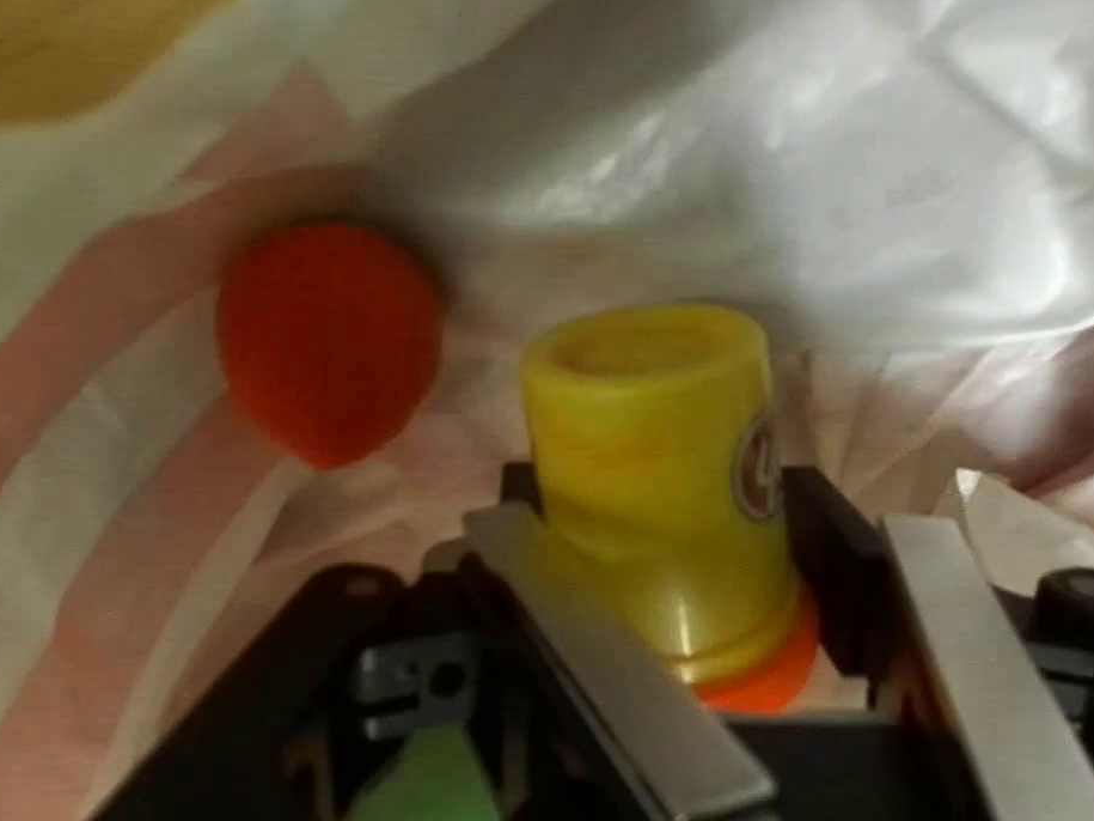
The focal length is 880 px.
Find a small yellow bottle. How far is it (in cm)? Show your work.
Location: (649, 439)
Edges: (529, 539), (782, 495)
Apparent size = √((782 − 529)² + (539 − 495)²) = 257 px
Physical size ≈ 4.0 cm
Depth = focal length × physical size / apparent size = 880 × 4.0 / 257 = 13.7 cm
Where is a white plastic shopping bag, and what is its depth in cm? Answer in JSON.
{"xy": [871, 176], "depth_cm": 16.6}
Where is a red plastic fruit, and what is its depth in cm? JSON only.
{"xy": [330, 342], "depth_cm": 16.5}
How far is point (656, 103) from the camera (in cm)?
16.4
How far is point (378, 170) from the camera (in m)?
0.169
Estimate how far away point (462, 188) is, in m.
0.174
